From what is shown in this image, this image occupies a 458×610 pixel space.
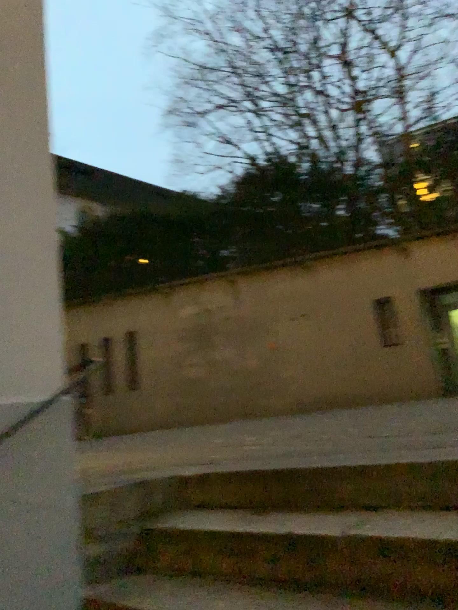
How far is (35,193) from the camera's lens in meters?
2.06

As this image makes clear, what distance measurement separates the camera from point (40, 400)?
1.87 metres

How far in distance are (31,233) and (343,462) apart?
1.50 metres

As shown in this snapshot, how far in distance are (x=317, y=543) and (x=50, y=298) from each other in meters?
1.31

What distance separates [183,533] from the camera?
2.06m

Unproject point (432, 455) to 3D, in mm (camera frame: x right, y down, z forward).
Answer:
(711, 547, 1778)

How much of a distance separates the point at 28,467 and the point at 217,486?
79 cm

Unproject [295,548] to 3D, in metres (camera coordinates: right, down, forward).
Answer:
(0.23, 0.85, 1.73)

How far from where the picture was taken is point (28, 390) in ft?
6.08

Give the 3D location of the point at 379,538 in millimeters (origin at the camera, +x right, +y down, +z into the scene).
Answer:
(456, 725, 1538)

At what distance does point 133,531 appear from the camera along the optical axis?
6.46 ft

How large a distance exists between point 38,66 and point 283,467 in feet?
6.48

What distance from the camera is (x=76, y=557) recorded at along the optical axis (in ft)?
6.23

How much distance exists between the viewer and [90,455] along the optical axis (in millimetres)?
2508

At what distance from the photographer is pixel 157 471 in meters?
2.32

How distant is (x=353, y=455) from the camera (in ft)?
6.91

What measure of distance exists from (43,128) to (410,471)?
1964mm
